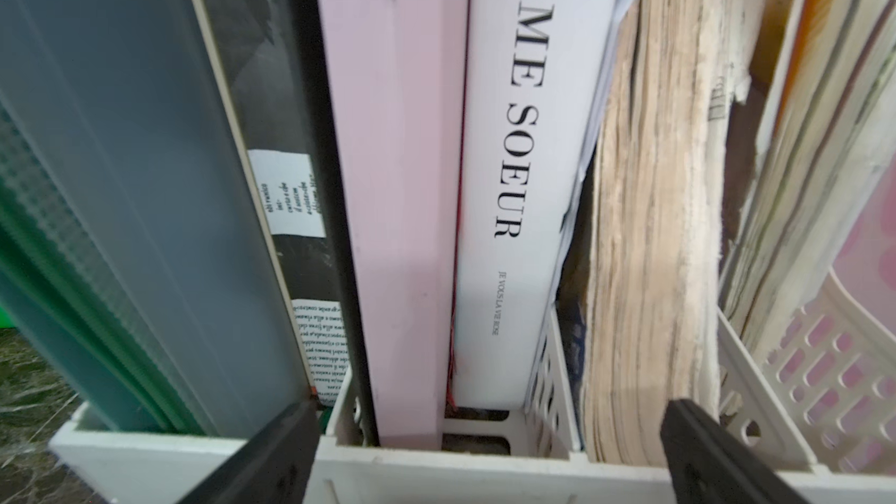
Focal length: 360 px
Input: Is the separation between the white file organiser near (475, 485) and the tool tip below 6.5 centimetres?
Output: yes
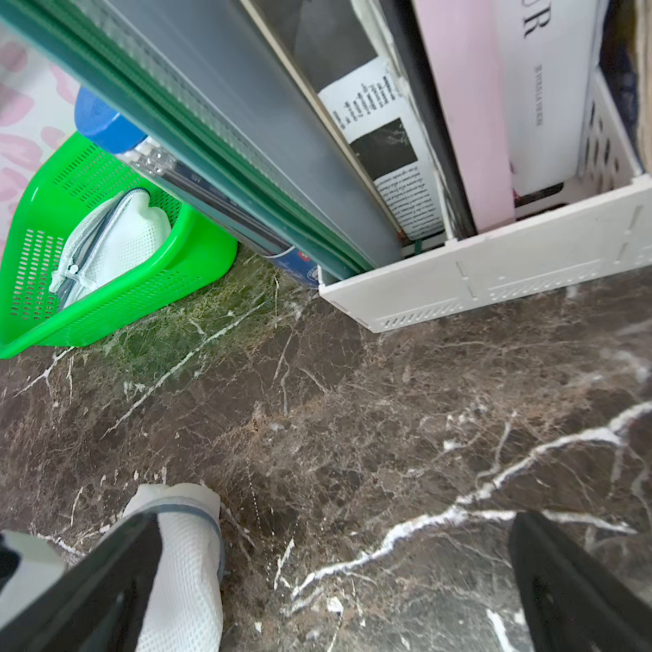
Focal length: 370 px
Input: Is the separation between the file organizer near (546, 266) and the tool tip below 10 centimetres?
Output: no
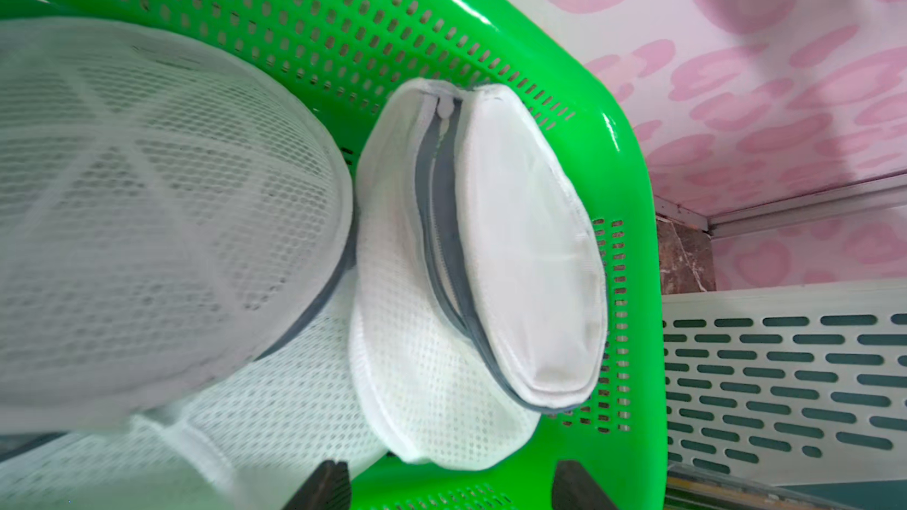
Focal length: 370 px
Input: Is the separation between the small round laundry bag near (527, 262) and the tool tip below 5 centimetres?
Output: no
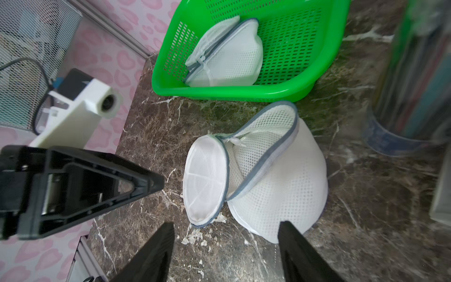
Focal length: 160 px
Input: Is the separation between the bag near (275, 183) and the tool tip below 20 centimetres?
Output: yes
